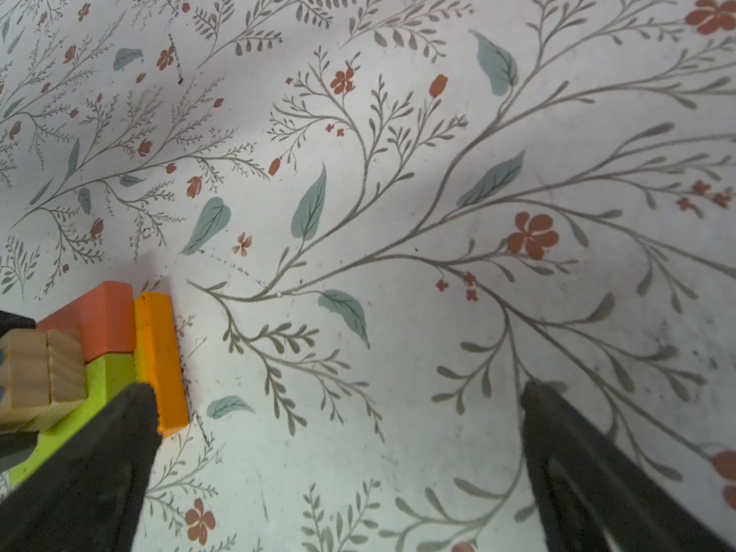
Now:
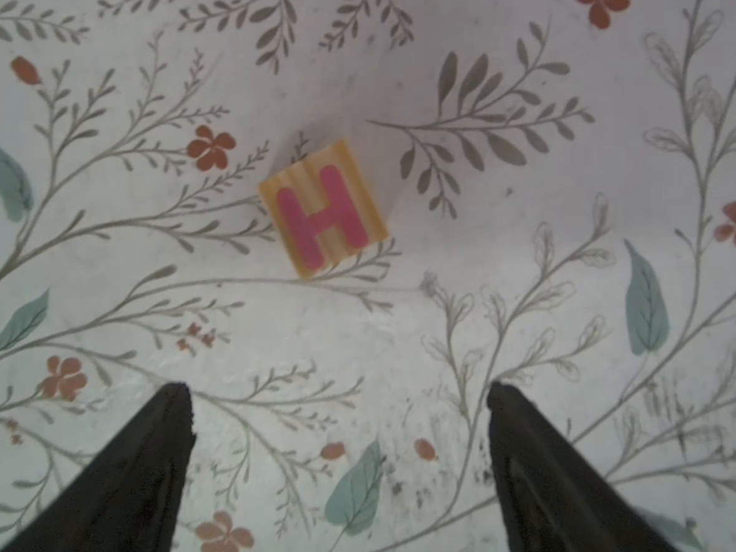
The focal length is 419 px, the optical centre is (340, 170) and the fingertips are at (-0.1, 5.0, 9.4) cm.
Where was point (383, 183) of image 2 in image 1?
out of view
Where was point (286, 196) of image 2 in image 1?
out of view
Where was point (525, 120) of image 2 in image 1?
out of view
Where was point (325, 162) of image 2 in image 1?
out of view
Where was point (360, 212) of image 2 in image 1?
out of view
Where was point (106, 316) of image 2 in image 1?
[587, 173]
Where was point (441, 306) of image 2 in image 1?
out of view
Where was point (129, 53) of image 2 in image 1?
out of view
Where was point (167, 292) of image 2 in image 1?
[663, 149]
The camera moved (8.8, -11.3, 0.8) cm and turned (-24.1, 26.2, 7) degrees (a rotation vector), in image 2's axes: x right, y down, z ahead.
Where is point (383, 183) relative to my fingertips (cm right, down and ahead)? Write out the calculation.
Match in image 1: out of view, so can't triangulate
Depth ≈ 13.3 cm
Right of the camera = (x − centre x) × depth / focal length = (383 − 340) × 13.3 / 419 = 1.4 cm
Down from the camera = (y − centre y) × depth / focal length = (183 − 170) × 13.3 / 419 = 0.4 cm
From the fingertips = (right, down, depth) − fingertips = (1.4, 0.4, 13.3) − (-0.1, 5.0, 9.4) = (1.5, -4.6, 3.9) cm
Between the fingers? no
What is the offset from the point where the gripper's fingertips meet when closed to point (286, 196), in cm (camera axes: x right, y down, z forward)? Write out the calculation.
Match in image 1: out of view, so can't triangulate
Depth ≈ 12.0 cm
Right of the camera = (x − centre x) × depth / focal length = (286 − 340) × 12.0 / 419 = -1.5 cm
Down from the camera = (y − centre y) × depth / focal length = (196 − 170) × 12.0 / 419 = 0.7 cm
From the fingertips = (right, down, depth) − fingertips = (-1.5, 0.7, 12.0) − (-0.1, 5.0, 9.4) = (-1.4, -4.3, 2.6) cm
Between the fingers? no
